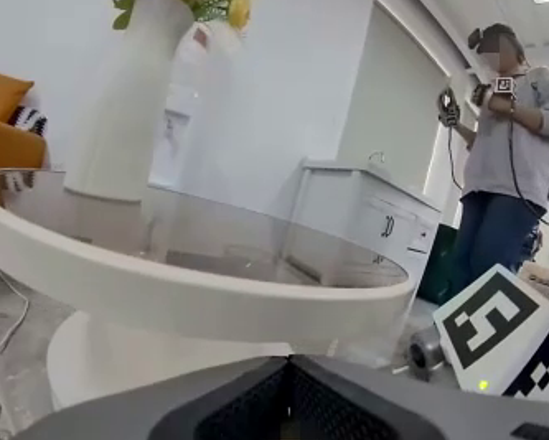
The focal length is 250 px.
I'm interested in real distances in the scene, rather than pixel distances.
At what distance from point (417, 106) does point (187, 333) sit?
2839 millimetres

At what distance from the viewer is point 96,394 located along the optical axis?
24.5cm

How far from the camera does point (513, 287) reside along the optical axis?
10.7 cm

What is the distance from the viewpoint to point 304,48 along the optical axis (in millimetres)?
1460

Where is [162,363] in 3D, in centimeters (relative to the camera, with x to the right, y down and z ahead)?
(-18.4, 23.2, 35.2)

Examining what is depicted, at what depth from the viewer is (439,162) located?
250.9cm

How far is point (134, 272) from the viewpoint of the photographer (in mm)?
91

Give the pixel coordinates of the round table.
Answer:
(168, 272)

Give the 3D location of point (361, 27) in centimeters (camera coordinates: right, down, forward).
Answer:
(68.0, -155.6, 164.7)

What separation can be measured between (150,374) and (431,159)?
118.34 inches

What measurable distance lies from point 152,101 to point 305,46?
1.620 metres

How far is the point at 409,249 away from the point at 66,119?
211.8 centimetres

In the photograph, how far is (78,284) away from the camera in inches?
3.46

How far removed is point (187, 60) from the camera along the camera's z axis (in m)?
0.956

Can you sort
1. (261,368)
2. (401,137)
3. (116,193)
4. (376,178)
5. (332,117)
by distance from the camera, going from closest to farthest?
(261,368) → (116,193) → (376,178) → (332,117) → (401,137)

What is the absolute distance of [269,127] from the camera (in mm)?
1451

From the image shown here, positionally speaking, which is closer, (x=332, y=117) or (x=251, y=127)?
(x=251, y=127)

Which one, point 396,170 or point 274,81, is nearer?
point 274,81
